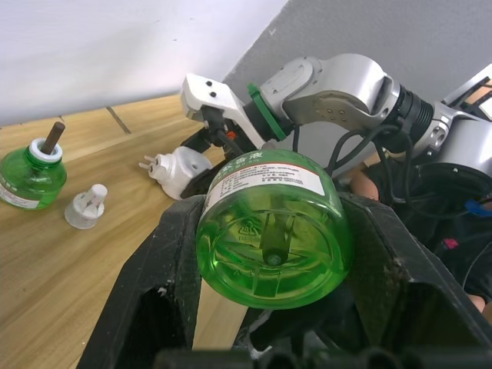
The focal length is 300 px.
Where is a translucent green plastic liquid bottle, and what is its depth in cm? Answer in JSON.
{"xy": [270, 227], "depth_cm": 7.9}
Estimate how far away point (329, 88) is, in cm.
27.6
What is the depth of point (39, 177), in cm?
23.4
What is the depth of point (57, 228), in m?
0.247
